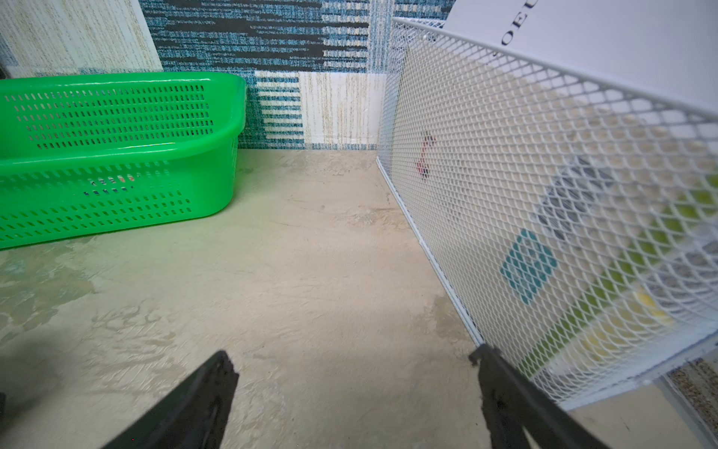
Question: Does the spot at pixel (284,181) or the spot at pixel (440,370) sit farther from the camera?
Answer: the spot at pixel (284,181)

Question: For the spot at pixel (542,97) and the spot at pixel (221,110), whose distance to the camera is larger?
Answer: the spot at pixel (221,110)

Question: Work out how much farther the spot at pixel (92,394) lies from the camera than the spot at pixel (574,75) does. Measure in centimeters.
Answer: 6.2cm

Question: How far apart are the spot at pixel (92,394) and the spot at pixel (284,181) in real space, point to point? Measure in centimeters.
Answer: 26.5cm

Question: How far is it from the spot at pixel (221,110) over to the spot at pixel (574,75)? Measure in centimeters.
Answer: 39.7cm

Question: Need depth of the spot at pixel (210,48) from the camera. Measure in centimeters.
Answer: 38.5cm

